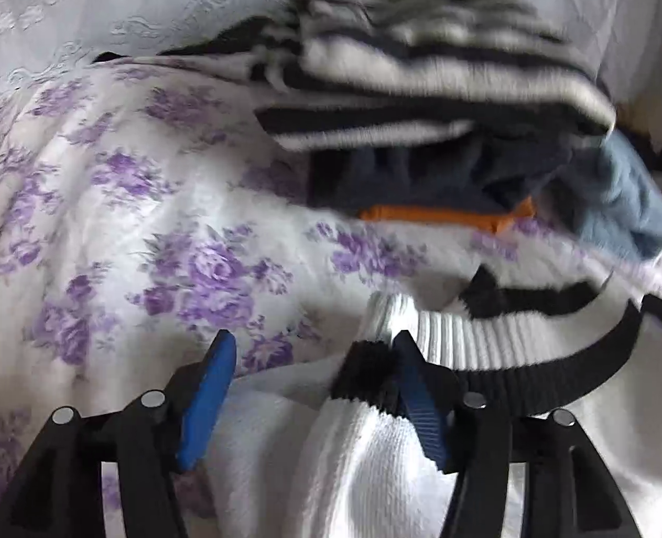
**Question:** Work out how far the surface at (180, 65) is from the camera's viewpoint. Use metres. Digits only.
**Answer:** 0.268

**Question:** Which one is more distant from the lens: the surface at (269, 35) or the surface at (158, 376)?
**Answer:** surface at (269, 35)

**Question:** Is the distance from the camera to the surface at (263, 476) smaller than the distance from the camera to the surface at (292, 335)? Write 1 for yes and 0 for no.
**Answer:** 1

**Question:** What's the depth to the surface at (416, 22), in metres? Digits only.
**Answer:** 0.116

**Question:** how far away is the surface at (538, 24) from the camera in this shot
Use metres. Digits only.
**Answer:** 0.116

